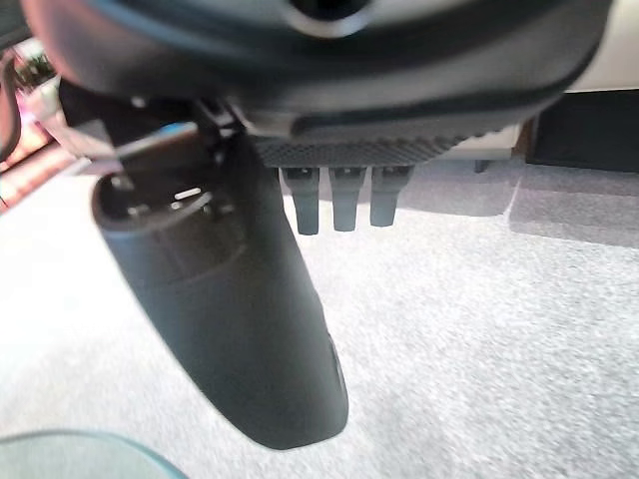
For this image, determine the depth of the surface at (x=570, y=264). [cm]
46.7
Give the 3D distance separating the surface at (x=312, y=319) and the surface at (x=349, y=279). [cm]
53.9
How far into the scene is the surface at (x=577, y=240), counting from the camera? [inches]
19.4
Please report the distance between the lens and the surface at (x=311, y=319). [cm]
8.5
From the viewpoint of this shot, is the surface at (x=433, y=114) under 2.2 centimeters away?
No.
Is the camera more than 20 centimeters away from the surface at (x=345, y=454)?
Yes.
